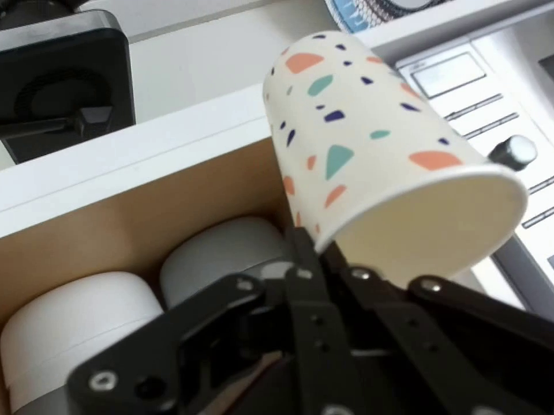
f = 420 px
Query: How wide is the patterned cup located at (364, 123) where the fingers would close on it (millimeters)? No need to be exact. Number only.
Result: 71
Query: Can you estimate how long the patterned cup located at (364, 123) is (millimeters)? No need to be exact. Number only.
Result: 127
